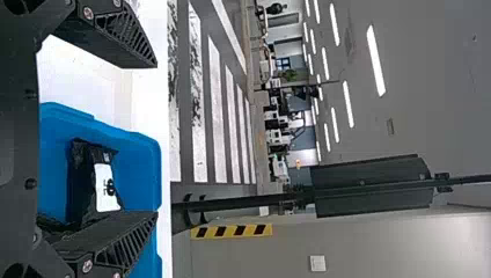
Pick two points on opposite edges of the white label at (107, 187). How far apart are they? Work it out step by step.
True size: about 6.6 cm
Edge pixels: (106, 164), (108, 211)
Apparent size = sqrt((108 - 106)^2 + (211 - 164)^2) = 47 px
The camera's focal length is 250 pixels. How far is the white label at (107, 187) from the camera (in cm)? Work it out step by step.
Distance from the camera = focal length * true size / apparent size = 250 * 6.6 / 47 = 35.1 cm
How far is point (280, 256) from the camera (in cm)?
224.8
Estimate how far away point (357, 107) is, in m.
5.973
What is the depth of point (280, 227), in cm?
229.7
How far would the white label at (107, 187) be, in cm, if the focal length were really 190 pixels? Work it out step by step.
Distance from the camera = focal length * true size / apparent size = 190 * 6.6 / 47 = 26.7 cm
